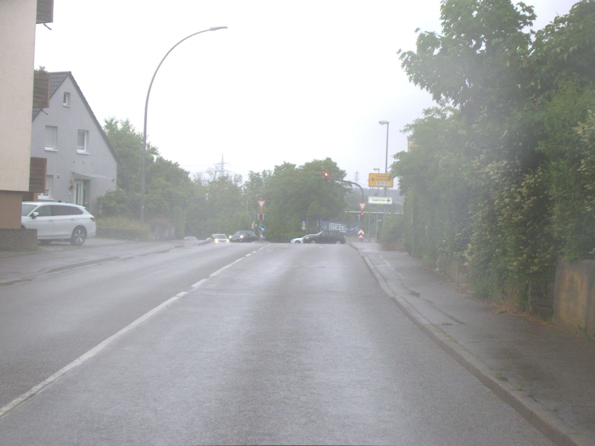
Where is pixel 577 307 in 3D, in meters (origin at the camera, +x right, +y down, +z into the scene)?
(3.40, 1.02, 15.50)

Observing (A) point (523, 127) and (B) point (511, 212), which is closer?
(A) point (523, 127)

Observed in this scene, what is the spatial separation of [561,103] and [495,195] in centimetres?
676

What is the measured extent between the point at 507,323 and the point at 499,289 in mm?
4436

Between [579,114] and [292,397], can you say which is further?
[579,114]

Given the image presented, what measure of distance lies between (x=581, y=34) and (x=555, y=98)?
1.41m

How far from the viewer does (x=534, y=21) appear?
19.6 metres

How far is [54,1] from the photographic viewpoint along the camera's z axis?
4016 cm

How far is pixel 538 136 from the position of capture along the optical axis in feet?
57.2

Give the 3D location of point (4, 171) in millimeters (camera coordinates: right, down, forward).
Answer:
(-8795, -1545, 38144)

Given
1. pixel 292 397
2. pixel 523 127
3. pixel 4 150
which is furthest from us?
pixel 4 150

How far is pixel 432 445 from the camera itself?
831cm

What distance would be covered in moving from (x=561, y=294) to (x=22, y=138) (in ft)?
81.2

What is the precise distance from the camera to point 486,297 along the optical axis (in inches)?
850

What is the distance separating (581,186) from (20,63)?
1052 inches

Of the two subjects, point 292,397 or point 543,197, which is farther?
point 543,197

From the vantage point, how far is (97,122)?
7028cm

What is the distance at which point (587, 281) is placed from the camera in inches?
590

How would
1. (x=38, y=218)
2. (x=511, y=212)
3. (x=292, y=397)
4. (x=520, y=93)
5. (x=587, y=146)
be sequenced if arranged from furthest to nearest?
(x=38, y=218)
(x=511, y=212)
(x=520, y=93)
(x=587, y=146)
(x=292, y=397)

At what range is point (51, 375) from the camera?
1134 centimetres

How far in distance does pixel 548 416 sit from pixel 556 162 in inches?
362

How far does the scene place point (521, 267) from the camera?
17.8 metres

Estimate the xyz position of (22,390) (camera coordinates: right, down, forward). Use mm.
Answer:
(-2247, 1361, 10391)
